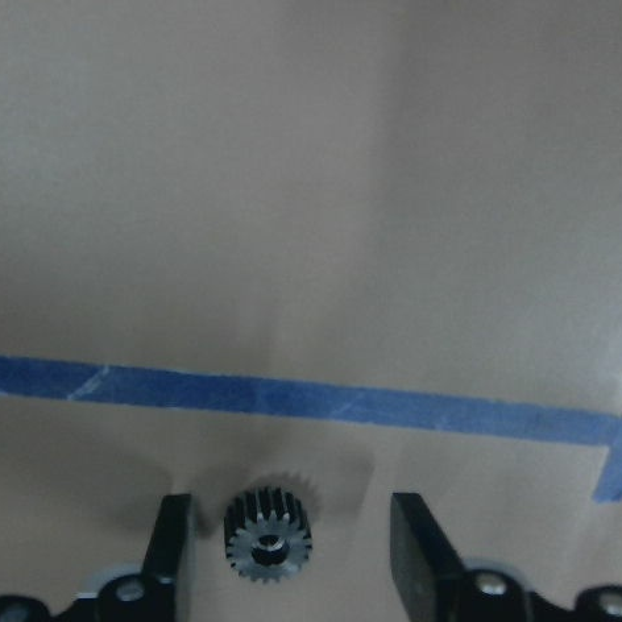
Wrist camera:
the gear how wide Somewhere near 21 millimetres.
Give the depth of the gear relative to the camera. I'd say 148 millimetres.
